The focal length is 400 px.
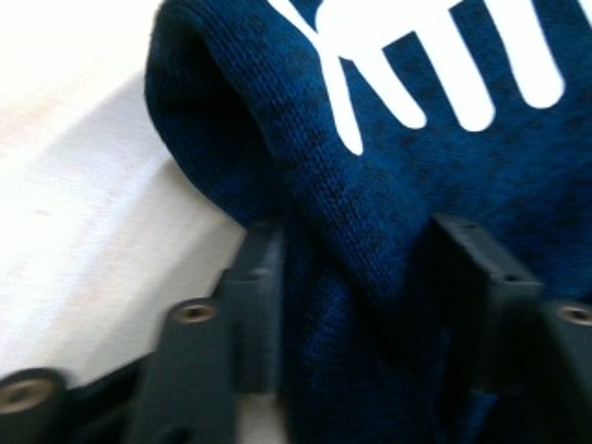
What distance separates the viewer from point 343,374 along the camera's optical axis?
8.4 cm

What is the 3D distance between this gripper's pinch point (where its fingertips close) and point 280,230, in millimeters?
33

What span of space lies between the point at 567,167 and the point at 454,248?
2.00 inches

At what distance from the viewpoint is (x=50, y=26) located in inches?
4.65

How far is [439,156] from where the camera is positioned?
0.330ft

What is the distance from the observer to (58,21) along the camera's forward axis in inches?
4.69

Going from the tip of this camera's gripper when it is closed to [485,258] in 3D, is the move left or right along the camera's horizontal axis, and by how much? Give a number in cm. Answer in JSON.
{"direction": "right", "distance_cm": 1.8}

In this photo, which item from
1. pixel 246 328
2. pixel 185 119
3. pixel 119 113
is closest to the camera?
pixel 246 328

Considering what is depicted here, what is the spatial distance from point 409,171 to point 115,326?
8.1 centimetres

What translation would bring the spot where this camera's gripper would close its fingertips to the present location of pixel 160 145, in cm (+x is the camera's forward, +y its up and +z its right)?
(0.4, 2.9, -5.6)

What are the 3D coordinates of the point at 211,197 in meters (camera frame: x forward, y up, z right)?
(0.099, 0.006, -0.020)

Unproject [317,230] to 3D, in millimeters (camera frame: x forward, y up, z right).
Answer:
(86, -2, 5)

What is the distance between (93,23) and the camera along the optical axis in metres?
0.122

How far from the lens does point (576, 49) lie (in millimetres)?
109

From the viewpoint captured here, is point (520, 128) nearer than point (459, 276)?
No

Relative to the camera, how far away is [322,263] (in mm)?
88

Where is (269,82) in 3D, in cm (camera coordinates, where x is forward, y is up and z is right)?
(8.0, 2.8, -0.5)

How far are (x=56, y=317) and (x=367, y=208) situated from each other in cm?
7.7

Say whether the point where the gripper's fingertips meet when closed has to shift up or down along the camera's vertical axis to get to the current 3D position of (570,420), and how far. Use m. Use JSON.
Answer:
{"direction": "down", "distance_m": 0.019}

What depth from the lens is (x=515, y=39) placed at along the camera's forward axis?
10.7 cm

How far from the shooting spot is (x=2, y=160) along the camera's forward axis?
0.105m

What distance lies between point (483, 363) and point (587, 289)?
4.5cm

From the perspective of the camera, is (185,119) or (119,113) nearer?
(185,119)

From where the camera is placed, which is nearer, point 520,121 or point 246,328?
point 246,328

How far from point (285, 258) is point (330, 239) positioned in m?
0.011

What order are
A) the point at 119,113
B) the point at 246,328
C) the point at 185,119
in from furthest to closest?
the point at 119,113
the point at 185,119
the point at 246,328

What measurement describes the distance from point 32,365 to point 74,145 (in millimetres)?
55
